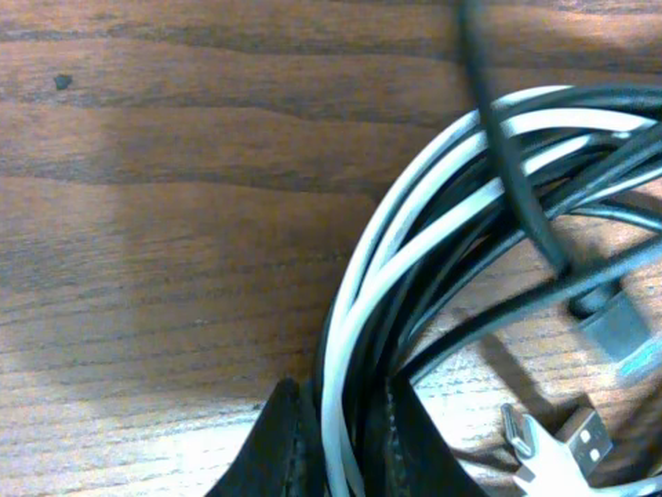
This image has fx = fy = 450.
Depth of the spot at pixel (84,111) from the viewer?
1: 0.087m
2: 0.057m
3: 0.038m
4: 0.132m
1
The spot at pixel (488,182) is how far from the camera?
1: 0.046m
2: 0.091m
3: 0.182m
2
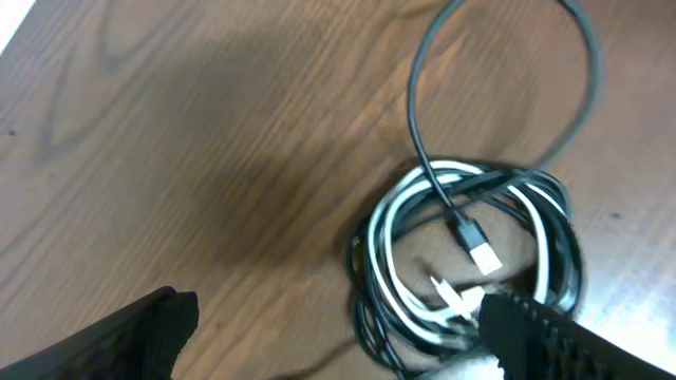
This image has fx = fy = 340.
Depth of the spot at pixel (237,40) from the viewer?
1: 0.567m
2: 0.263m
2
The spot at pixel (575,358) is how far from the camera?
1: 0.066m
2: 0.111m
1
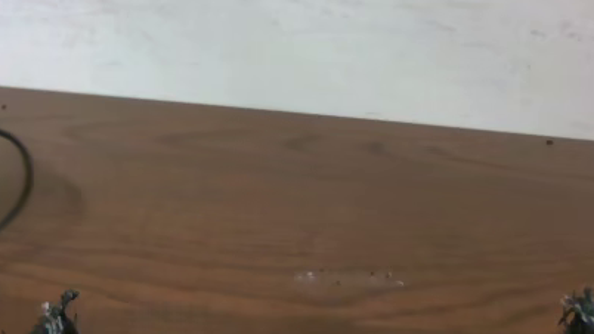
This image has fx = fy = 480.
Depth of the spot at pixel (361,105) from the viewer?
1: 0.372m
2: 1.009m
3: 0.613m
3
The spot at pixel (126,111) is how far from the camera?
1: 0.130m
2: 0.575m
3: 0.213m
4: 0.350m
2
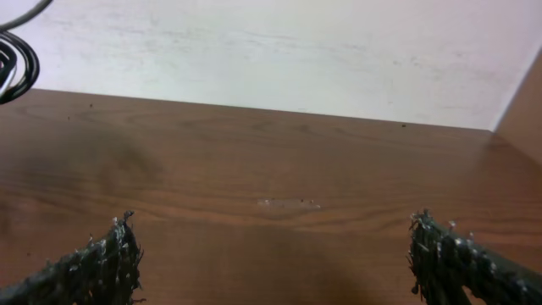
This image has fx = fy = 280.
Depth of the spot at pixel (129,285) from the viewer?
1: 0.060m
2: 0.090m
2
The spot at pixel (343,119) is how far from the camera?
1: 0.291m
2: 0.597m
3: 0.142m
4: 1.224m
2
